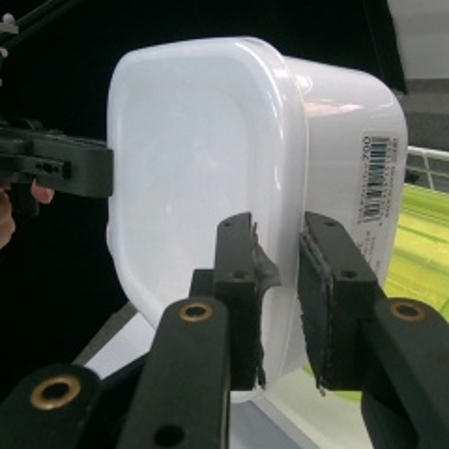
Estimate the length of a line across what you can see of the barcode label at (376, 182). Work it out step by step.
Physical span ≈ 2.9 cm
Edges: (374, 219), (380, 138)
Span in the image = √((380 - 374)² + (219 - 138)²) = 81 px
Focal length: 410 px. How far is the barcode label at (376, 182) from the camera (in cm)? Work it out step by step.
Depth = focal length · physical span / span in the image = 410 · 2.9 / 81 = 14.7 cm
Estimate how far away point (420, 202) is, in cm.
21.0
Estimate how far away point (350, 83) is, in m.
0.14
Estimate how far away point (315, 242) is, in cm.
9.2
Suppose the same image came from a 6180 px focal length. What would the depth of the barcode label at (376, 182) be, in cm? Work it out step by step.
Depth = focal length · physical span / span in the image = 6180 · 2.9 / 81 = 221.3 cm
